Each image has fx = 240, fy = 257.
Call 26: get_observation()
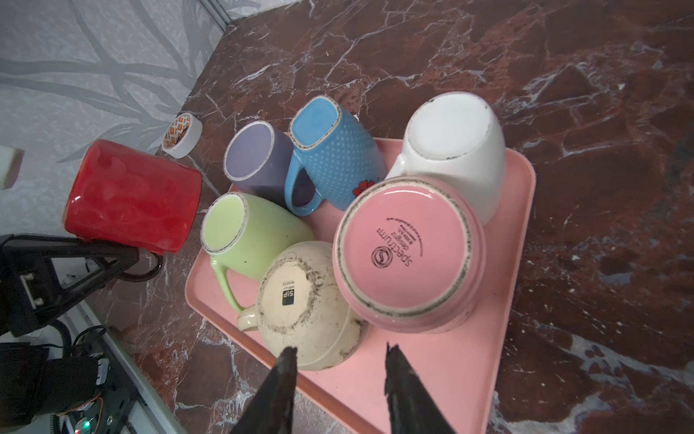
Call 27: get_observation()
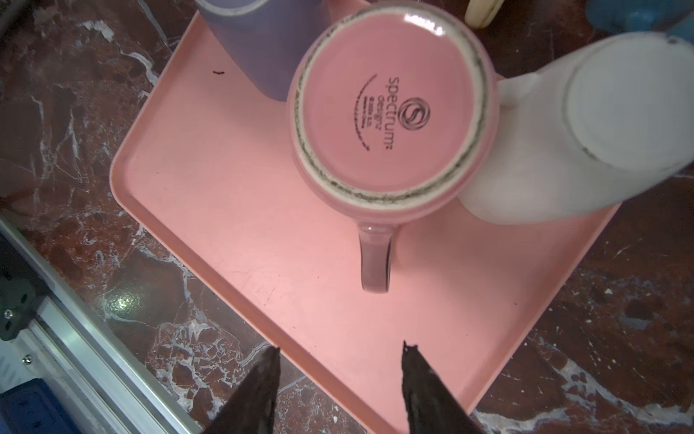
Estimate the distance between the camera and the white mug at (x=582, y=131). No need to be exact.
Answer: 10 centimeters
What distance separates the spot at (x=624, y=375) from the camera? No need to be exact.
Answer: 18 centimeters
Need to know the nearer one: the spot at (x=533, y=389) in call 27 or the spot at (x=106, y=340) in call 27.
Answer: the spot at (x=533, y=389) in call 27
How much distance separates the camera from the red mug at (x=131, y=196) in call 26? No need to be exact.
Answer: 21 centimeters
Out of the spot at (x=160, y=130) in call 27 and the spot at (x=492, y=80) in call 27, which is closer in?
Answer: the spot at (x=492, y=80) in call 27
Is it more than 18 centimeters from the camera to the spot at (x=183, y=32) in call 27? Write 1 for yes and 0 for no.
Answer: 1
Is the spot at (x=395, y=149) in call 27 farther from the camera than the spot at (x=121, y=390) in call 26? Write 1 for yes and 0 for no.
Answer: 0
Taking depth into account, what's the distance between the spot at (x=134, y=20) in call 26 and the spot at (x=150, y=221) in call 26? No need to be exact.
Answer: 62 centimeters
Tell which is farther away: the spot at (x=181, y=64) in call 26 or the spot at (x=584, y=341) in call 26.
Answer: the spot at (x=181, y=64) in call 26
